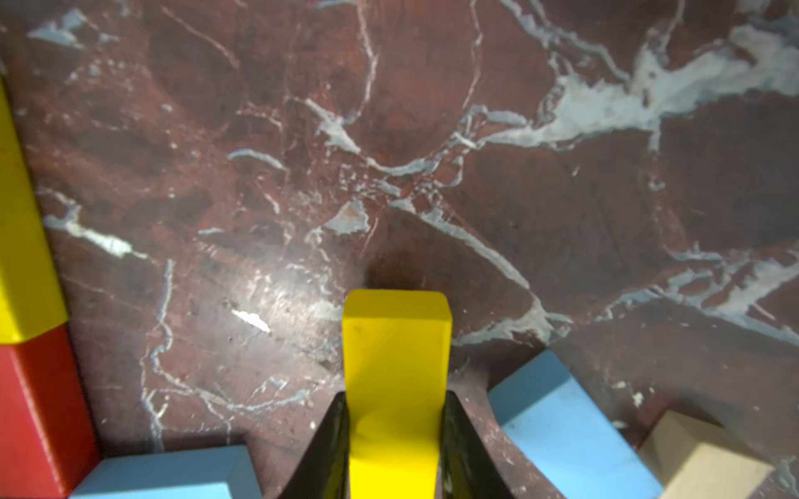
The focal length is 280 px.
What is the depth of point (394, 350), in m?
0.077
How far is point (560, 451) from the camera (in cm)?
9.5
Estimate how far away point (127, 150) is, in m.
0.085
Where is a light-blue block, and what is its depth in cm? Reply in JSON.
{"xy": [550, 418], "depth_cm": 9.1}
